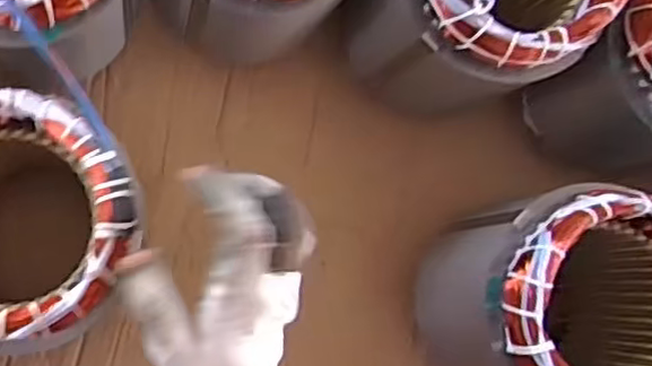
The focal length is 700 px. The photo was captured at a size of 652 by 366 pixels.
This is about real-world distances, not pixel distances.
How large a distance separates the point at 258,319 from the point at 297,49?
292 mm

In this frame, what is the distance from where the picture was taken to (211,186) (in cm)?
32.8

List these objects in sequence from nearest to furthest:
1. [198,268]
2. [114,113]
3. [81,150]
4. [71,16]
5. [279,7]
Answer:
1. [198,268]
2. [81,150]
3. [71,16]
4. [279,7]
5. [114,113]

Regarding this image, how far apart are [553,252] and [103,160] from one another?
0.267m

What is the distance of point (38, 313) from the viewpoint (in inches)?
13.80

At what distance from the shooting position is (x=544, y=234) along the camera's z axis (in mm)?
458

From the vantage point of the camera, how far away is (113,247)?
369 mm

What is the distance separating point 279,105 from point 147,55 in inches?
4.55

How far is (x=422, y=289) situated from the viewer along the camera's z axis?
58.3cm

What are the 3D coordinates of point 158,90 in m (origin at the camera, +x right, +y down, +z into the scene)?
(-0.136, -0.074, 0.551)

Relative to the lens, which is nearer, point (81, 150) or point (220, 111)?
point (81, 150)

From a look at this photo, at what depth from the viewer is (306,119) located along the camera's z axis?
590mm

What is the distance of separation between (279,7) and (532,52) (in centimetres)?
15.9

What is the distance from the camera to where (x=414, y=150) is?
0.612m

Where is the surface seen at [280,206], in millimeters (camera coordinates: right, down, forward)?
(-24, 12, 347)

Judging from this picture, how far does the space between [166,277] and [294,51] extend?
0.978 feet

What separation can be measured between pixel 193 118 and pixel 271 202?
9.37 inches

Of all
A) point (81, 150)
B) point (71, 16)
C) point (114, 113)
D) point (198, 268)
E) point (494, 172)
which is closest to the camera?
point (198, 268)

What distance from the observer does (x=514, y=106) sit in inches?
24.47

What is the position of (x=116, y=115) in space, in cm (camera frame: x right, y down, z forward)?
(-16.7, -5.4, 53.8)

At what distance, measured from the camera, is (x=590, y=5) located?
19.38 inches

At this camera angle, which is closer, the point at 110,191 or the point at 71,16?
the point at 110,191

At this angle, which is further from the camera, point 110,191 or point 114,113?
point 114,113
